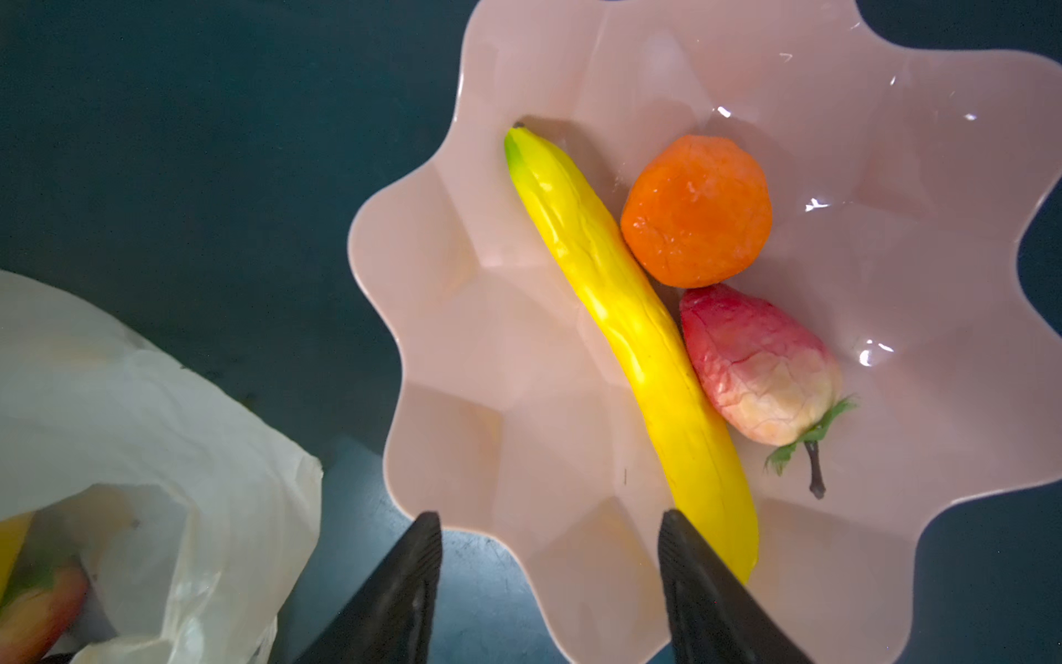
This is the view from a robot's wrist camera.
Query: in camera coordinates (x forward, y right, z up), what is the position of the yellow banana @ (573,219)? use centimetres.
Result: (15.5, 1.3, 4.0)
